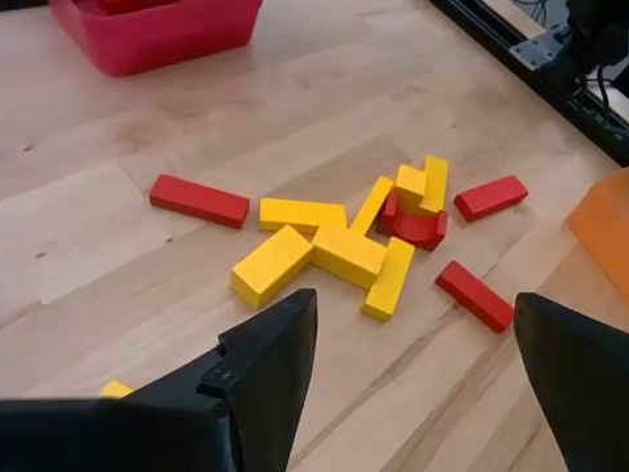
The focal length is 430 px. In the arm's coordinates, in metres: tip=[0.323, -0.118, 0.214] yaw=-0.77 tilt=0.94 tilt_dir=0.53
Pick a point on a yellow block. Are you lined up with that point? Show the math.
Yellow block: at (274, 262)
Where the gripper would land if lowered vertically: (280, 429)
Gap right in the image ≈ -0.022 m
Gap up in the image ≈ 0.114 m
Image right, in the arm's axes = (cos(yaw), sin(yaw)) = (cos(-0.77), sin(-0.77)) = (0.718, -0.696)
Image up, in the arm's axes = (-sin(yaw), cos(yaw)) = (0.696, 0.718)
Move = gap right × image right + gap up × image up = -0.022 × (0.718, -0.696) + 0.114 × (0.696, 0.718) = (0.064, 0.097) m
Target = tip + move = (0.323, -0.118) + (0.064, 0.097) = (0.387, -0.021) m
Length of the move = √(0.064² + 0.097²) = 0.116 m
Lined up (within 0.02 m)? 0.116 ≥ 0.02, so no
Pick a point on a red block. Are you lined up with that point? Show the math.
Red block: at (178, 196)
Where the gripper would land if lowered vertically: (280, 429)
Gap right in the image ≈ -0.103 m
Gap up in the image ≈ 0.170 m
Image right, in the arm's axes = (cos(yaw), sin(yaw)) = (cos(-0.77), sin(-0.77)) = (0.718, -0.696)
Image up, in the arm's axes = (-sin(yaw), cos(yaw)) = (0.696, 0.718)
Move = gap right × image right + gap up × image up = -0.103 × (0.718, -0.696) + 0.170 × (0.696, 0.718) = (0.044, 0.194) m
Target = tip + move = (0.323, -0.118) + (0.044, 0.194) = (0.367, 0.076) m
Length of the move = √(0.044² + 0.194²) = 0.199 m
Lined up (within 0.02 m)? 0.199 ≥ 0.02, so no
